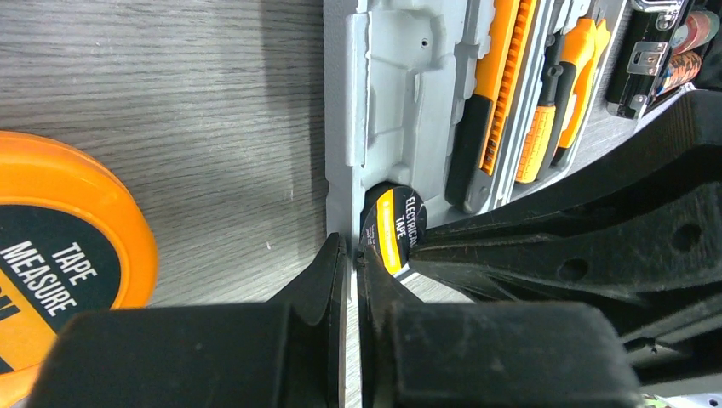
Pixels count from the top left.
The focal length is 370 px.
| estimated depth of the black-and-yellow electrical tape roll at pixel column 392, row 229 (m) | 0.16 |
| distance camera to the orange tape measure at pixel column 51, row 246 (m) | 0.08 |
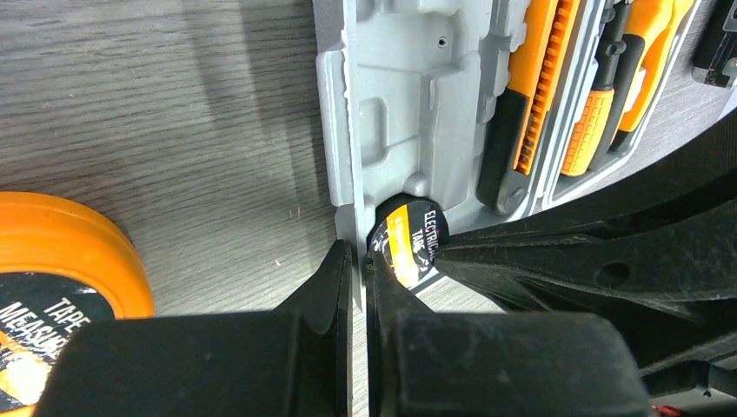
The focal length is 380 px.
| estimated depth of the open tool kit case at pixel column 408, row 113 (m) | 0.14 |
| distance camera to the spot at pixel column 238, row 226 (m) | 0.13 |
